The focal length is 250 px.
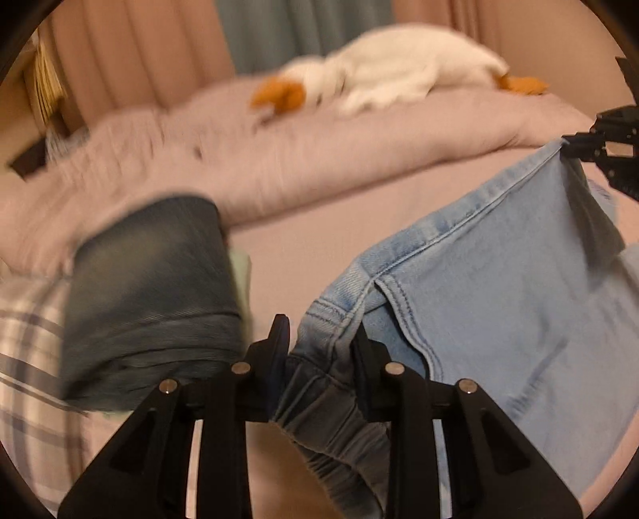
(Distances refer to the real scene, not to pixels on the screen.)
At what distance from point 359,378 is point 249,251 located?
247 mm

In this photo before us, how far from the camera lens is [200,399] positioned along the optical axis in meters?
0.065

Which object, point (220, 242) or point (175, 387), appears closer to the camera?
point (175, 387)

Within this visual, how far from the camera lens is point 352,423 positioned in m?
0.094

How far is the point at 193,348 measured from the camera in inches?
5.39

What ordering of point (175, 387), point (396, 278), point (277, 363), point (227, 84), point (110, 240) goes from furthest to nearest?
point (227, 84) > point (110, 240) > point (396, 278) > point (277, 363) > point (175, 387)

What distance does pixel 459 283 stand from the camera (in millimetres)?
147

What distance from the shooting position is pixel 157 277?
0.158 m

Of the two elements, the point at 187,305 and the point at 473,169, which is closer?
the point at 187,305

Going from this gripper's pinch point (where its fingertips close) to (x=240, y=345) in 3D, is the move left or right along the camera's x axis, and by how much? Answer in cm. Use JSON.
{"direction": "left", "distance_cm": 5.6}

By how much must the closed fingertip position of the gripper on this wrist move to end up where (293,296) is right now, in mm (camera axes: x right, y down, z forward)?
(-27, 1, 116)

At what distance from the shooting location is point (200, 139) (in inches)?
18.44

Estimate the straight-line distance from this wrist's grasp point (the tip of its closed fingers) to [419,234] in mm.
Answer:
86

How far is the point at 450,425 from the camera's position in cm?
5.9

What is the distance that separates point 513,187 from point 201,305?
314mm

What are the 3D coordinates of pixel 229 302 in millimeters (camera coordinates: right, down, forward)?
(-70, 32, 178)

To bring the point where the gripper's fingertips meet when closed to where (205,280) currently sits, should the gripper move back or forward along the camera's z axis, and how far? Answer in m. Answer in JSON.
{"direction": "forward", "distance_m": 0.043}

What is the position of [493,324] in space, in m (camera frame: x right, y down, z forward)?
(0.119, 0.044, 0.134)

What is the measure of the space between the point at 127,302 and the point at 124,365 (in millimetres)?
50

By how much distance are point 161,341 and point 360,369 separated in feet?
0.420

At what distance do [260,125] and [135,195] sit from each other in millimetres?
274

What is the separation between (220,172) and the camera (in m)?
0.287

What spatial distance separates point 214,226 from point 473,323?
0.781 feet

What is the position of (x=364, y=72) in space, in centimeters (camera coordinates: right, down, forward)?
(9.9, -42.5, 42.7)

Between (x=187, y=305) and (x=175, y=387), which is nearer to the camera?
(x=175, y=387)

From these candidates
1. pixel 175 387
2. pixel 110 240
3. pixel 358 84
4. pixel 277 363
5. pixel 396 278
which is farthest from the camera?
pixel 358 84

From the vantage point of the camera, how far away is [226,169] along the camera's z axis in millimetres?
289
